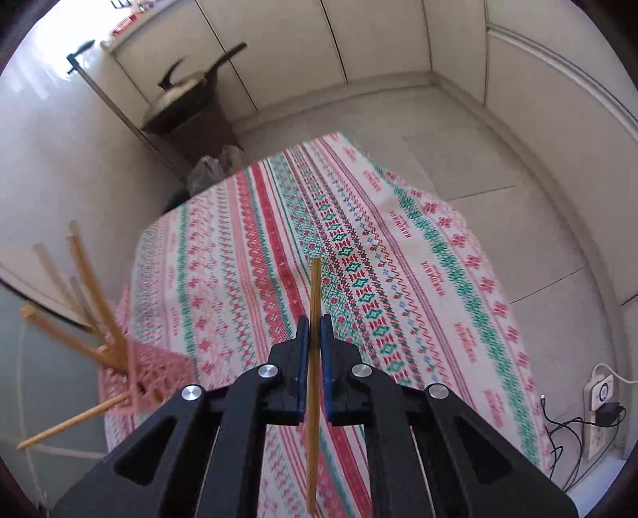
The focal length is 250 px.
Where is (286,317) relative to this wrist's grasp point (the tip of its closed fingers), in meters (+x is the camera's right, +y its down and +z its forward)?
(-0.031, 0.019, 0.119)

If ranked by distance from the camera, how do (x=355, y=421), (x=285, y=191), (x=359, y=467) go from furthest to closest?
(x=285, y=191), (x=359, y=467), (x=355, y=421)

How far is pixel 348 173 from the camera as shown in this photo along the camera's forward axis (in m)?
0.309

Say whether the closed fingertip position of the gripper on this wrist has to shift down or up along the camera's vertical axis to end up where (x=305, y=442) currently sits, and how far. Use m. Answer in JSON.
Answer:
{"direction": "down", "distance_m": 0.129}

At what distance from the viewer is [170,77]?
538mm

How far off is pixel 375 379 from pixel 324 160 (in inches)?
12.87

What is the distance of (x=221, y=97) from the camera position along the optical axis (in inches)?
31.26

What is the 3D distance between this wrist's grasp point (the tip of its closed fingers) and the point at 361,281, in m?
0.126

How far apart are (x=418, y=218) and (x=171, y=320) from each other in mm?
346

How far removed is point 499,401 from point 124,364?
34.2 centimetres

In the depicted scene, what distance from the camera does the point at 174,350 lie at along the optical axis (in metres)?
0.272

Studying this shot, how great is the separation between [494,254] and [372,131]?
1.889ft

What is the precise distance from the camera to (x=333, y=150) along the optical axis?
1.137 feet

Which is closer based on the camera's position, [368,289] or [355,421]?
[355,421]

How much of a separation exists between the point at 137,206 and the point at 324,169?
0.698 meters

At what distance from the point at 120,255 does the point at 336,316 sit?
0.682m

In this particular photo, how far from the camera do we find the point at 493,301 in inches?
7.48

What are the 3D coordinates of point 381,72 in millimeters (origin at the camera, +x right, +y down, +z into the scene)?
(282, -817, 786)

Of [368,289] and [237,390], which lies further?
[368,289]

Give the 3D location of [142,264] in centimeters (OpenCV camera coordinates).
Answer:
(-32.0, 0.2, 37.6)

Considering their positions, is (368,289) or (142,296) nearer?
(368,289)

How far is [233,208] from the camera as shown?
345 mm

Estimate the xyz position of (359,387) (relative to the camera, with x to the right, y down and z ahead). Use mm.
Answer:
(15, 41, 73)

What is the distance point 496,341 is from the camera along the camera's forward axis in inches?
6.75

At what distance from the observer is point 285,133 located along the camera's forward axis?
0.903 m

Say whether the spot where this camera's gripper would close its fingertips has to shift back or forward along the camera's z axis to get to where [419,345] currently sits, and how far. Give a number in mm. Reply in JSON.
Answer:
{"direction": "forward", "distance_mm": 68}

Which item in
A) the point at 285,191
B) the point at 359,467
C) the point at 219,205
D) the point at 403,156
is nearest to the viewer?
the point at 359,467
